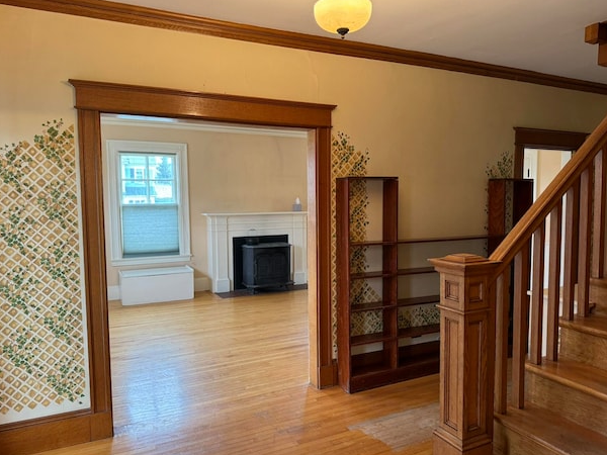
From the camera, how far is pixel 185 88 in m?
3.03

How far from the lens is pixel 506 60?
13.4ft

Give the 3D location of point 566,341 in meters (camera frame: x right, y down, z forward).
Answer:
(1.39, 0.60, 2.35)

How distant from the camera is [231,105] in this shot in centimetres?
317

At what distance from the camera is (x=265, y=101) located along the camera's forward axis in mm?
3280

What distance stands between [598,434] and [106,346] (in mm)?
2746

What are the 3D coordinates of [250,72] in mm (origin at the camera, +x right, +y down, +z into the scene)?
(-389, -1135, 3238)

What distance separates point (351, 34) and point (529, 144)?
2385 mm

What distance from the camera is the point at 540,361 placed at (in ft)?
7.40

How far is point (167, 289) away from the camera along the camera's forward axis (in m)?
6.59

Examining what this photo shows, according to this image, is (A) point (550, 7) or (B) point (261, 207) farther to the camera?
(B) point (261, 207)

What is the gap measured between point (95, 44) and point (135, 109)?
17.7 inches

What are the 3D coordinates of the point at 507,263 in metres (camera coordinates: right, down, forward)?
(0.95, 0.17, 2.05)

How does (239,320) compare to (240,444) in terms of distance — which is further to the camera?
(239,320)

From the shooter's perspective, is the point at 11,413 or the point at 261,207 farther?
the point at 261,207

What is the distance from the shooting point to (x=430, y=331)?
3.89 m

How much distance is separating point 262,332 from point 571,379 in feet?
11.6

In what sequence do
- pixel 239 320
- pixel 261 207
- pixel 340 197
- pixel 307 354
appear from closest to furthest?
pixel 340 197 < pixel 307 354 < pixel 239 320 < pixel 261 207

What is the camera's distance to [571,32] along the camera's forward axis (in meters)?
3.42

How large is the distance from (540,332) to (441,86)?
258 cm

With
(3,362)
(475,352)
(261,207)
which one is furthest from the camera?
(261,207)

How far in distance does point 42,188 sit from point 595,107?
5.54m

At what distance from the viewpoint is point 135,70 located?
9.48 feet
